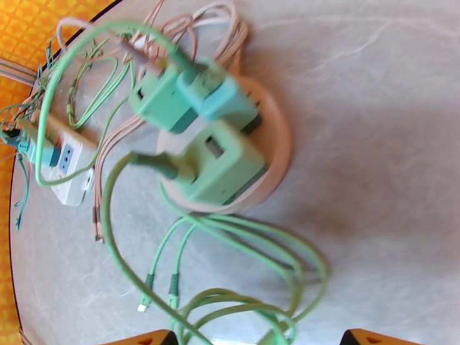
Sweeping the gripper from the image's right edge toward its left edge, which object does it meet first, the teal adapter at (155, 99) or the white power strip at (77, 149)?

the teal adapter

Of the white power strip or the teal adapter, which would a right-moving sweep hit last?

the teal adapter

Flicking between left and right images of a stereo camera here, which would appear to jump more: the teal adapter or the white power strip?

the teal adapter

